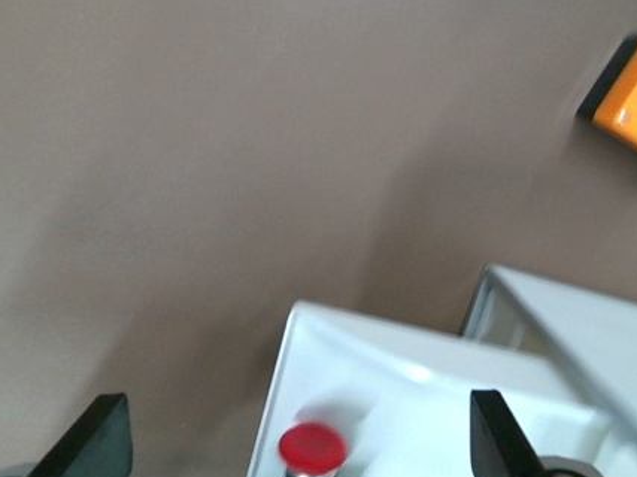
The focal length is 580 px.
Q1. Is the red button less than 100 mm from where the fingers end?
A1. no

